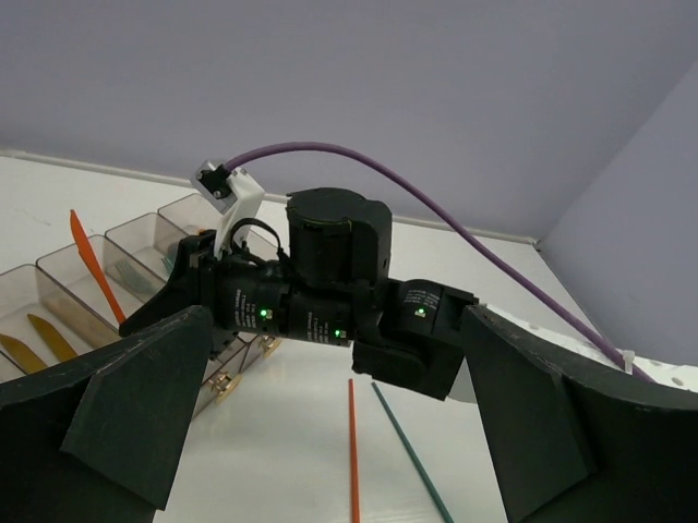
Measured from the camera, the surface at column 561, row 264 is 41 inches away.
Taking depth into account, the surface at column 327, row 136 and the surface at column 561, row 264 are 26 inches apart.
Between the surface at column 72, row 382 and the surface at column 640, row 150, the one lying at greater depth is the surface at column 640, row 150.
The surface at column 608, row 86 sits 31 inches from the camera.
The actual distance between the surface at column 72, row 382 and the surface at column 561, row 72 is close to 35 inches.
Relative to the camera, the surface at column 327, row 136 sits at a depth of 29 inches.
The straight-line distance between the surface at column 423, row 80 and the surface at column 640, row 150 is 20 inches.
